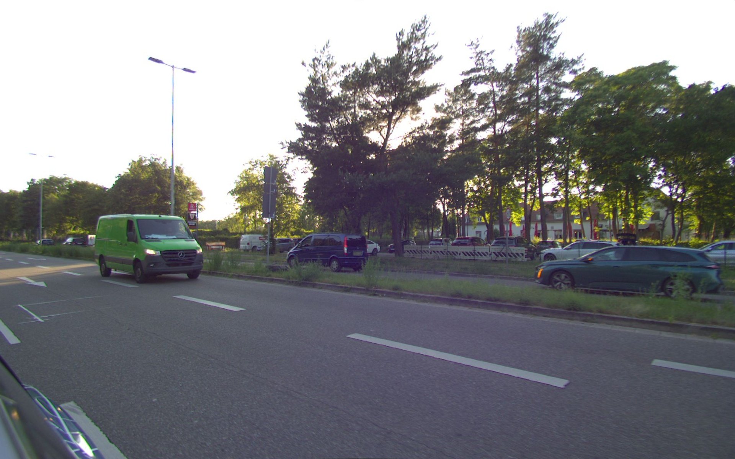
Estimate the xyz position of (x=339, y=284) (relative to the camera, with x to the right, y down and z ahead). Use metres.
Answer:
(-0.62, 1.50, 10.53)

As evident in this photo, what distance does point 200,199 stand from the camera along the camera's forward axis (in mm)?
61301

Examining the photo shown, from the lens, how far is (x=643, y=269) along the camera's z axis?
10.3 meters

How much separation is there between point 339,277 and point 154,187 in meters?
48.2

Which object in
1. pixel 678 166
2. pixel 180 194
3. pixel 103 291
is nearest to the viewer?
pixel 103 291

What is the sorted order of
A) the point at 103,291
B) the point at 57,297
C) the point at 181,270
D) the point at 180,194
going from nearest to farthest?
the point at 57,297 < the point at 103,291 < the point at 181,270 < the point at 180,194

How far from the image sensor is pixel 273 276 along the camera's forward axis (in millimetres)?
12616

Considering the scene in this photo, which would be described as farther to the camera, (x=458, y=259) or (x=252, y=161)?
(x=252, y=161)

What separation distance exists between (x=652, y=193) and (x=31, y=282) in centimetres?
4498

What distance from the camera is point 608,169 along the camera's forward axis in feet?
97.9

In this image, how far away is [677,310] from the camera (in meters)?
6.04

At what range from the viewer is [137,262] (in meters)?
12.9

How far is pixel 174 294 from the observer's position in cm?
1017

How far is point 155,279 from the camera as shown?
562 inches

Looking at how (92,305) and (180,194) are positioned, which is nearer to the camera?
(92,305)

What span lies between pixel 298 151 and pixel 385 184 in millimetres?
6811

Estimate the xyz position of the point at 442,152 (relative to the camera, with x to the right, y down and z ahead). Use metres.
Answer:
(5.05, -4.62, 24.00)

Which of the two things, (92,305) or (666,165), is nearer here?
(92,305)

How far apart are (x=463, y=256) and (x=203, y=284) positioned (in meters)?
17.7

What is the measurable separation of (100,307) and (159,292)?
8.28 ft

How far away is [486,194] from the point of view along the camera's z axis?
47915 mm

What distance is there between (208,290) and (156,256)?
3.51 metres

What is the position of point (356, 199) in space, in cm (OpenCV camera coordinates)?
(-32, -188, 2559)
